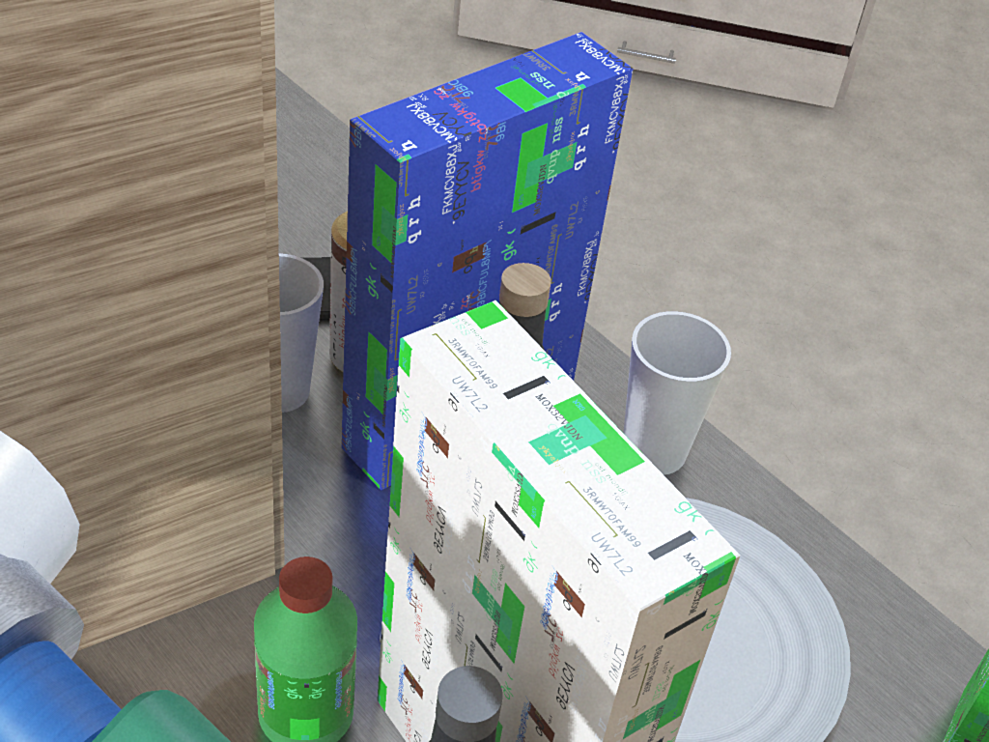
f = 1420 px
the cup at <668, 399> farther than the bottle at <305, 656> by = 19 centimetres
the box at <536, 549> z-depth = 64 centimetres
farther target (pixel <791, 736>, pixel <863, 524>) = pixel <863, 524>
